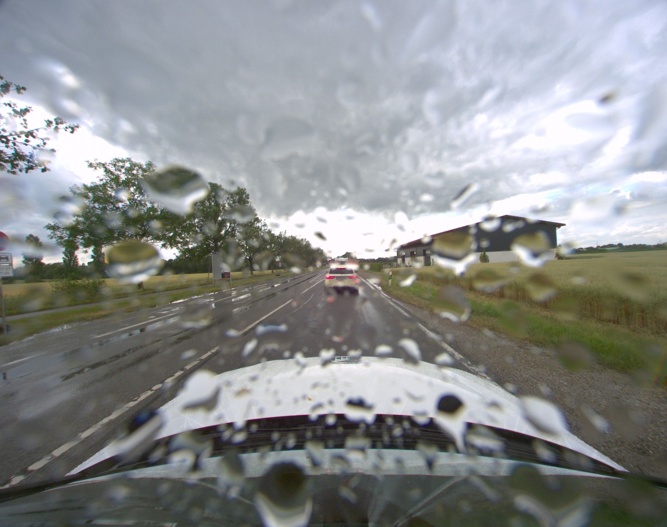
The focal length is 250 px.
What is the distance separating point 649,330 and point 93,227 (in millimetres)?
26891

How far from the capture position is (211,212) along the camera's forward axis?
1175 inches

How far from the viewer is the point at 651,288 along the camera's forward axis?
602cm

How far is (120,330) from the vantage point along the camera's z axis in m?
6.69

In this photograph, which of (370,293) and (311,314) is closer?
(311,314)

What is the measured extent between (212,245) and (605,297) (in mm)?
36467

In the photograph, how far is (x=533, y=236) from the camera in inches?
2090

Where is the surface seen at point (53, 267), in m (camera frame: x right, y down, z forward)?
(-8.84, 0.18, 7.74)

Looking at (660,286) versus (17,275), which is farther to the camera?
(17,275)

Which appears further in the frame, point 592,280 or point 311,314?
point 592,280

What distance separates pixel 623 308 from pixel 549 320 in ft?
6.67

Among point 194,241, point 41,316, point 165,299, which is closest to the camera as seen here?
point 41,316

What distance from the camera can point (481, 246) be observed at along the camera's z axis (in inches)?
2098

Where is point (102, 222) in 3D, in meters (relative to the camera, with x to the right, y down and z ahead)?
(-16.82, -2.78, 17.80)

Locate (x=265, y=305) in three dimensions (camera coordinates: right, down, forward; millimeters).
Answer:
(-2822, 1658, 9670)

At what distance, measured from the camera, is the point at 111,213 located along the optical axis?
59.5ft

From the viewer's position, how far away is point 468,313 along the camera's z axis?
22.2ft

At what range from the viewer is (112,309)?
1208cm

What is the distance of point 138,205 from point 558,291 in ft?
84.9

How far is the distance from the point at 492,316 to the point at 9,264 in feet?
44.6

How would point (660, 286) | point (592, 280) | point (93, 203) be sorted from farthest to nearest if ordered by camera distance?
point (93, 203) > point (592, 280) > point (660, 286)

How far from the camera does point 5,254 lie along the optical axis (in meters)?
7.10

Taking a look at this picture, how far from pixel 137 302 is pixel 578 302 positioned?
63.7 ft
